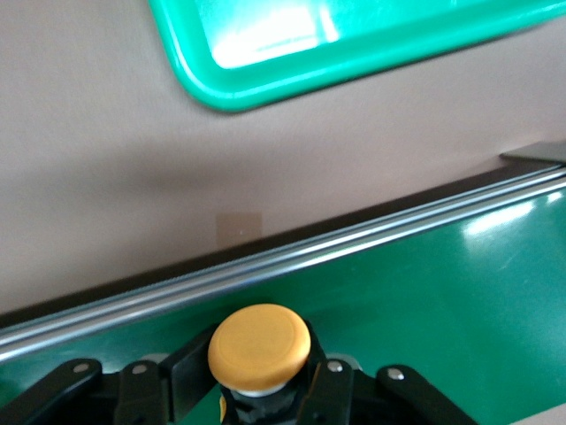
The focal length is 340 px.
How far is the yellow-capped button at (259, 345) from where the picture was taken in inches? 4.9 inches
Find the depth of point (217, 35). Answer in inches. 7.4 inches
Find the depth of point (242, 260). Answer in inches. 7.0 inches
